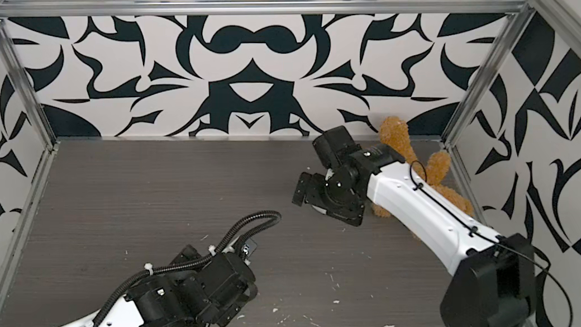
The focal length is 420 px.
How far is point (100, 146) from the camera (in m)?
1.266
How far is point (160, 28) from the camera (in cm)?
101.7
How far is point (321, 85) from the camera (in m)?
1.156
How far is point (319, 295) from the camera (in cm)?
93.6
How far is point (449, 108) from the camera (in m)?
1.220
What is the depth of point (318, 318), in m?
0.900
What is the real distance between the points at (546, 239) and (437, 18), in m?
0.556
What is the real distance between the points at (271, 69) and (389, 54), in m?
0.300
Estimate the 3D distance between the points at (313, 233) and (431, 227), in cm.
50.7
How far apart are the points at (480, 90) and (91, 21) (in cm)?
101.2
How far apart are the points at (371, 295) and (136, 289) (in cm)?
59.8
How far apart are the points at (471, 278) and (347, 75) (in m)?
0.766
